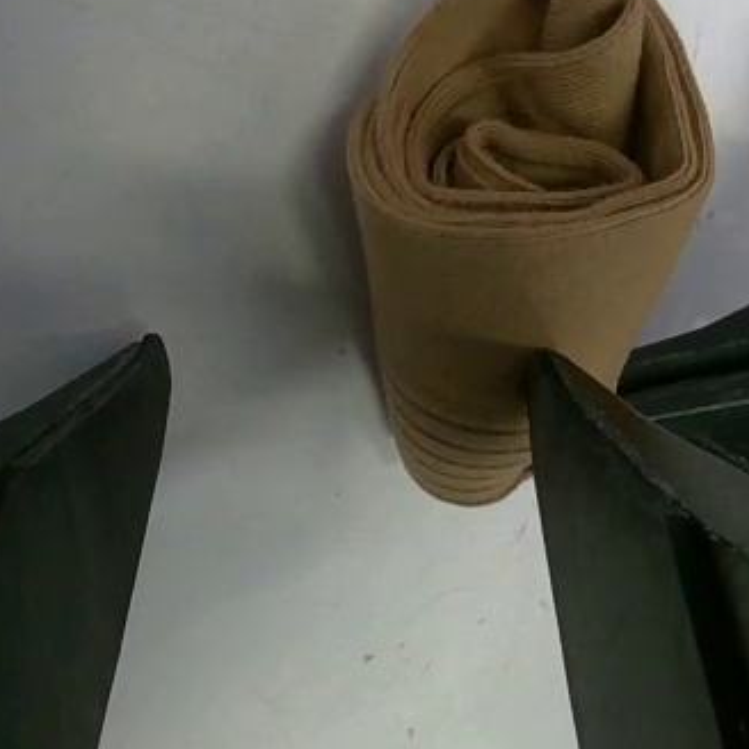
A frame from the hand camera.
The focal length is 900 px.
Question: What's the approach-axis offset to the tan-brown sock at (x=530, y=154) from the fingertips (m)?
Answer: 0.028 m

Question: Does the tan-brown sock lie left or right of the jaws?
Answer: right

